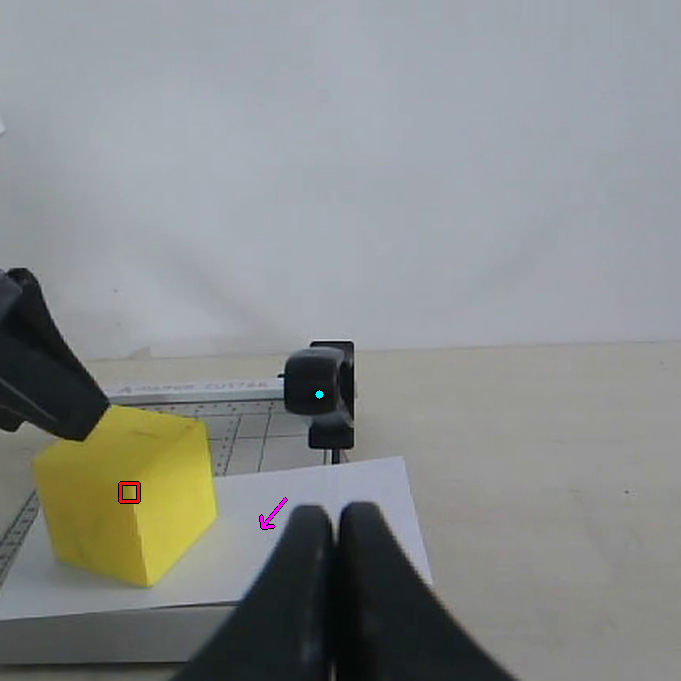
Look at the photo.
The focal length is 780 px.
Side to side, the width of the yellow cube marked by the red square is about 0.085 meters.
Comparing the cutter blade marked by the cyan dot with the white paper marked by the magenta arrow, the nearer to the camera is the cutter blade.
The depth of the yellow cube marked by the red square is 0.361 meters.
